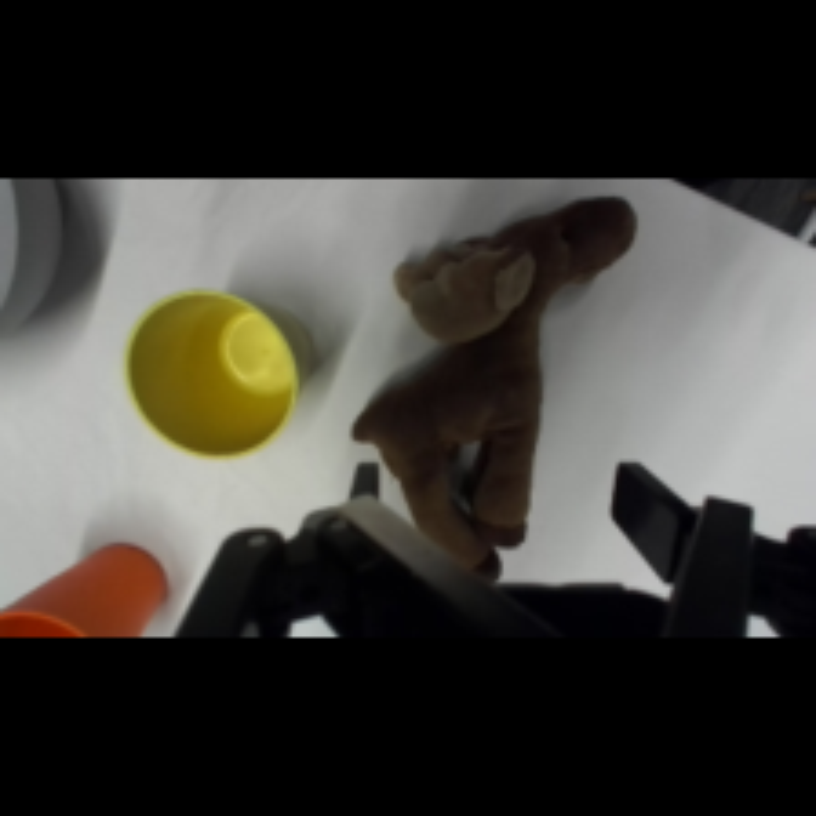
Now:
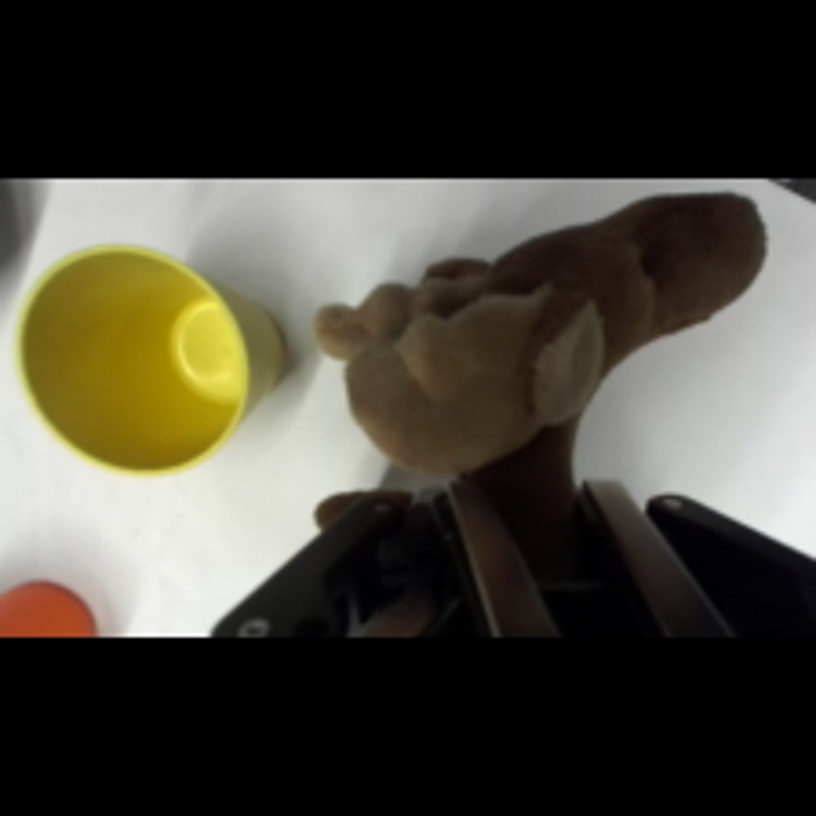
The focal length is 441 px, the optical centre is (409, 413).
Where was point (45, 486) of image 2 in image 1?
[121, 467]
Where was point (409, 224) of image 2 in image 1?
[411, 244]
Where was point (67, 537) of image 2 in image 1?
[140, 507]
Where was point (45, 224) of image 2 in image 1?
[112, 254]
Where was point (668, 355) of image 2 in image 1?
[625, 345]
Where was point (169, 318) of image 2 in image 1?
[218, 329]
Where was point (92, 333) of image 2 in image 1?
[170, 348]
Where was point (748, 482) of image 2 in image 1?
[693, 446]
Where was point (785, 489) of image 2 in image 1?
[722, 451]
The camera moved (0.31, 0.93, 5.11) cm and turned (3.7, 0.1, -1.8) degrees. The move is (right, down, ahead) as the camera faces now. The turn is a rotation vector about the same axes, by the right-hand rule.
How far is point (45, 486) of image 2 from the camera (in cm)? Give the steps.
In image 1: (121, 467)
Lens distortion: small
Corrected for the turn = (121, 467) rotated by (-3.7, -0.1, 1.8) degrees = (115, 487)
Shift in x = 115 − 45 = 70 px
Pixels from centre = 115 − 409 = -294 px
Depth = (focal length × move right − pixels from centre × move ahead) ÷ shift = (441 × 0.31 − (-294) × 5.11) ÷ 70 = (136.71 − (-1502.34)) ÷ 70 = 1639.05 ÷ 70 = 23.4 cm
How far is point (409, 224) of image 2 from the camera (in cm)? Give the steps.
In image 1: (411, 244)
Lens distortion: small
Corrected for the turn = (411, 244) rotated by (-3.7, -0.1, 1.8) degrees = (415, 276)
Shift in y = 276 − 224 = 52 px
Pixels from centre = 276 − 413 = -137 px
Depth = (focal length × move down − pixels from centre × move ahead) ÷ shift = (441 × 0.93 − (-137) × 5.11) ÷ 52 = (410.13 − (-700.07)) ÷ 52 = 1110.2 ÷ 52 = 21.4 cm
